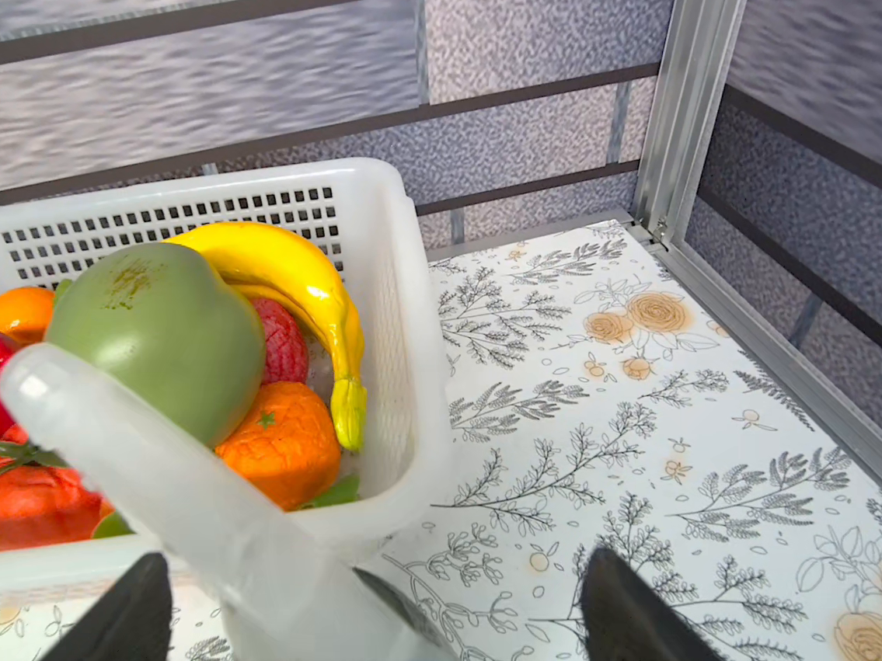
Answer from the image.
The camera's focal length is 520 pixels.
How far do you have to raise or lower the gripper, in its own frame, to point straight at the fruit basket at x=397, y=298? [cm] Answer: down: 4.3 cm
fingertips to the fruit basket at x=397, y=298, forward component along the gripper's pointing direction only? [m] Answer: 0.183 m
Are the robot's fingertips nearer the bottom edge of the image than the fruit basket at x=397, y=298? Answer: yes
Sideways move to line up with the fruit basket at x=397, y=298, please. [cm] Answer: right: 1.2 cm
